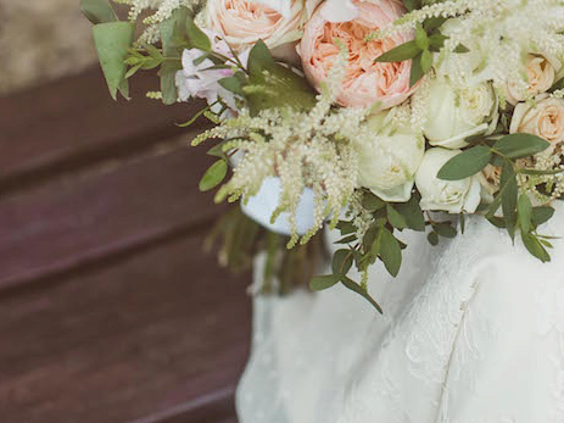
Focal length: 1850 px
Q: narrower than 0.1 m, the peach garden rose at (356,53)? (yes/no)
A: Yes.
